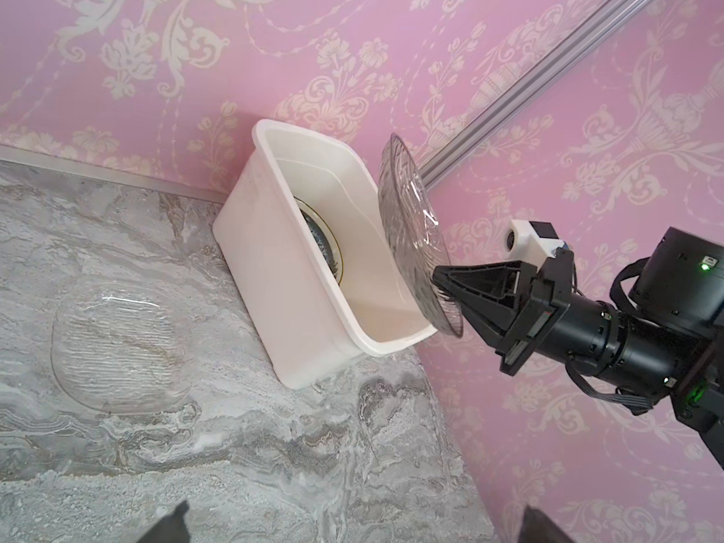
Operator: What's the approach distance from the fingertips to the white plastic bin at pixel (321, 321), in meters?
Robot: 0.358
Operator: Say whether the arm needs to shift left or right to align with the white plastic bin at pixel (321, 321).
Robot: left
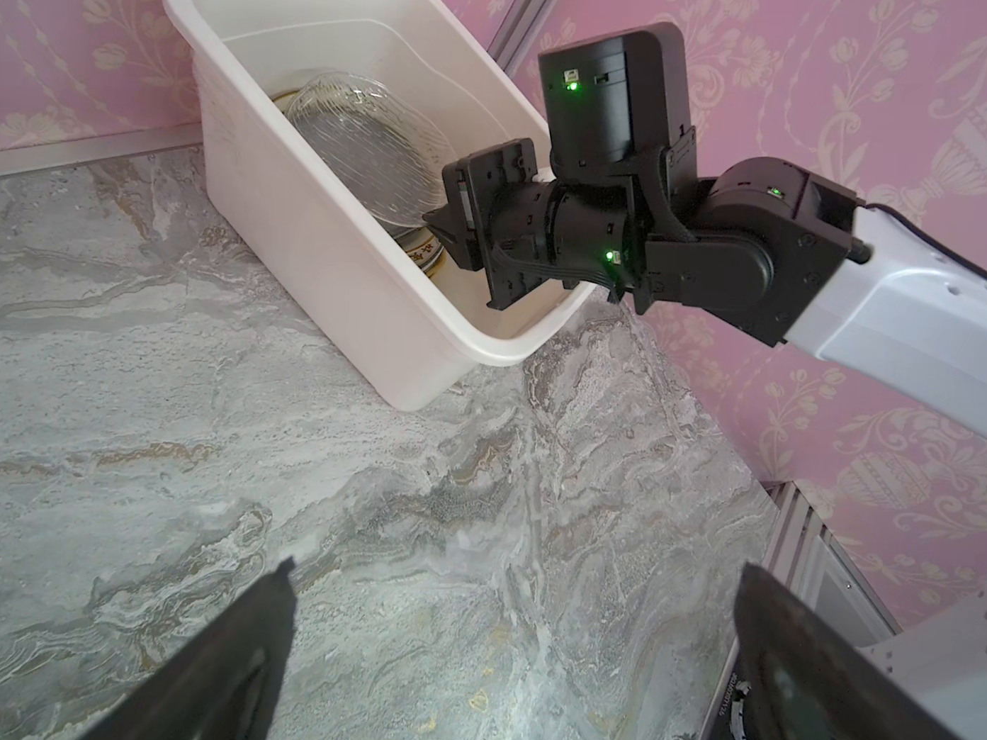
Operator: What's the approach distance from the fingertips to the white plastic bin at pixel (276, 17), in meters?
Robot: 0.380
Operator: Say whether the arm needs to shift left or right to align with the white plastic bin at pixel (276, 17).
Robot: left
